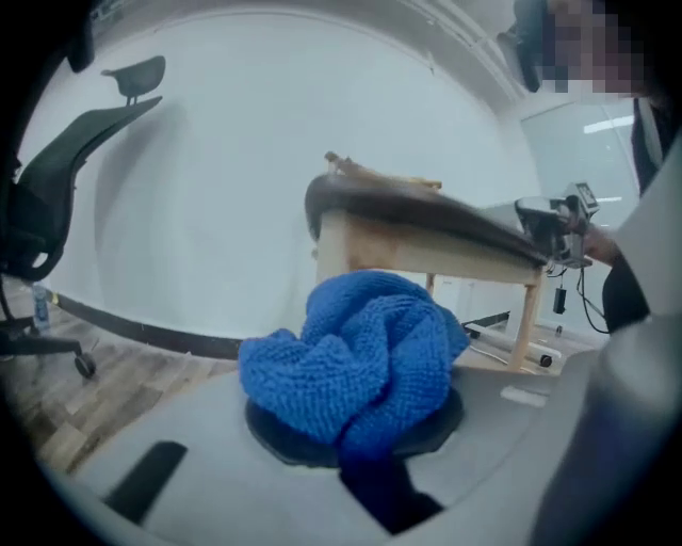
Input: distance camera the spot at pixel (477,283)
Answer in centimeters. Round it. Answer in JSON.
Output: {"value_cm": 89}
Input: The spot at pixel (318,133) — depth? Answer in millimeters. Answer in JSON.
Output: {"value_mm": 510}
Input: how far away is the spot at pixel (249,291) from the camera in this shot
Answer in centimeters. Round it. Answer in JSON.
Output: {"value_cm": 48}
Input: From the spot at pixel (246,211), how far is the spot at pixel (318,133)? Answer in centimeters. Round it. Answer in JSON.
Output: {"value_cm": 41}
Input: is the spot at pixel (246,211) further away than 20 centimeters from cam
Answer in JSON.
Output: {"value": true}
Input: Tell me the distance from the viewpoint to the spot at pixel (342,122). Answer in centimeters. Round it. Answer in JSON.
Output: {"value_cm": 54}
